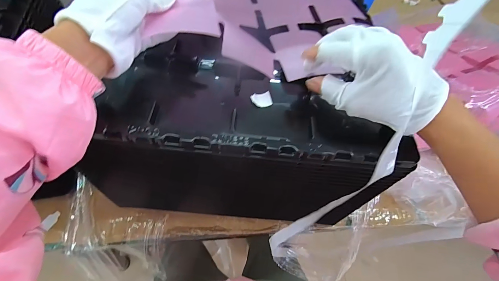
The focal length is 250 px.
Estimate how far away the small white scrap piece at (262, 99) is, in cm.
27.4
